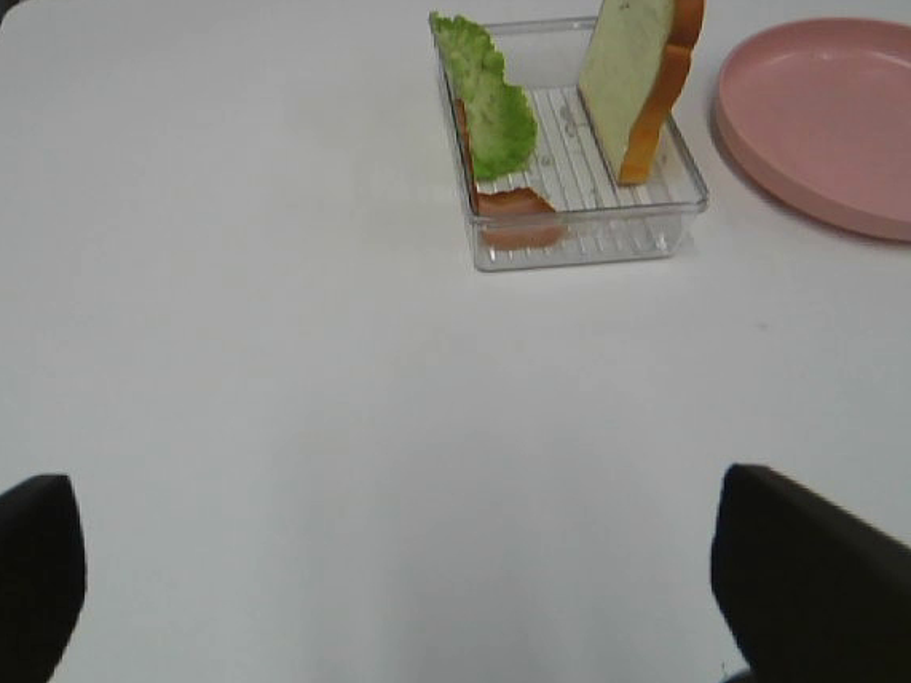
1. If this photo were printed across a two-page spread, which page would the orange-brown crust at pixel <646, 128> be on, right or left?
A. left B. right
B. right
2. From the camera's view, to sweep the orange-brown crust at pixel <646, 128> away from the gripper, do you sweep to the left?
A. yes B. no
B. no
